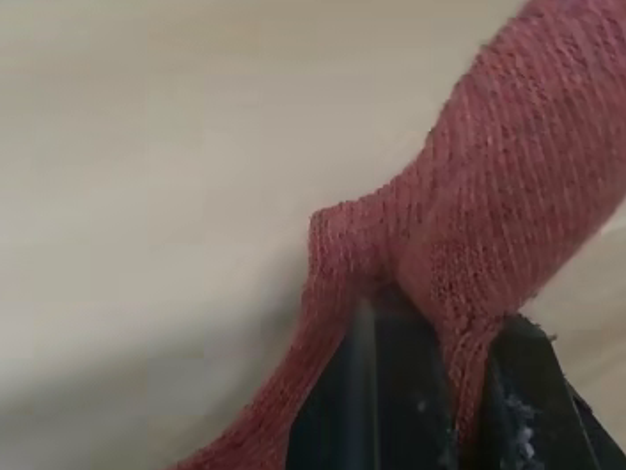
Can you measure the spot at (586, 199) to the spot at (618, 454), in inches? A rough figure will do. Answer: 1 in.
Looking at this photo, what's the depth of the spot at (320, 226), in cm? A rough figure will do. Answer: 11 cm.
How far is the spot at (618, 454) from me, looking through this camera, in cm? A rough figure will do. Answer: 7 cm.
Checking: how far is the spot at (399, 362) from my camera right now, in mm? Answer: 67 mm.
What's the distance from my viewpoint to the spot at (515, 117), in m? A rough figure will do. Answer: 0.07 m.
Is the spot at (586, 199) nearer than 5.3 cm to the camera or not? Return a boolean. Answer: False
